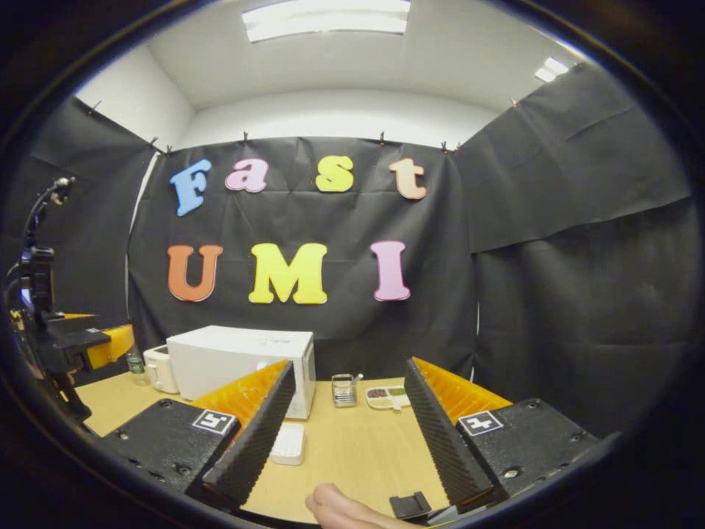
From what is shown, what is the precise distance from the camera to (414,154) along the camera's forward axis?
1.19 meters

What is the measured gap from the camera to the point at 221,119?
1252mm

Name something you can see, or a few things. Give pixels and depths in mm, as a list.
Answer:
- compartment dish (385, 397): 668 mm
- small flat white container (288, 444): 354 mm
- metal basket (344, 389): 686 mm
- microwave (239, 367): 512 mm
- white toaster (160, 367): 461 mm

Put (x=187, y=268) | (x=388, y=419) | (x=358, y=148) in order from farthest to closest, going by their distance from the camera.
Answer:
(x=358, y=148)
(x=187, y=268)
(x=388, y=419)

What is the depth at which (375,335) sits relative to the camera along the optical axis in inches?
39.65

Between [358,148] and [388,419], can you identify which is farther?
[358,148]

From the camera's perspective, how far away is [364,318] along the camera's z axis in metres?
1.01

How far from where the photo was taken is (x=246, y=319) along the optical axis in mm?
965

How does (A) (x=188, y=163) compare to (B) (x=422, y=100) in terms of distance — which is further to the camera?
(B) (x=422, y=100)

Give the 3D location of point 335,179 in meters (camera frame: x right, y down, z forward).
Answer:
(-0.082, -0.499, 1.141)

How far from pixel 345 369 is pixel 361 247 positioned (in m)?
0.65

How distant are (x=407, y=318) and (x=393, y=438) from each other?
651 millimetres

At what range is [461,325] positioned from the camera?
99.8 cm

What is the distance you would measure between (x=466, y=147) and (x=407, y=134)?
0.40m

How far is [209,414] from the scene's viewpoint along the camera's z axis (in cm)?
6.3

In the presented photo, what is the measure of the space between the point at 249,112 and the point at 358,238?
1.42m

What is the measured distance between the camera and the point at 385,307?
1025 mm

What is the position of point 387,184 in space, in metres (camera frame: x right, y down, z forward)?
(0.183, -0.473, 1.145)
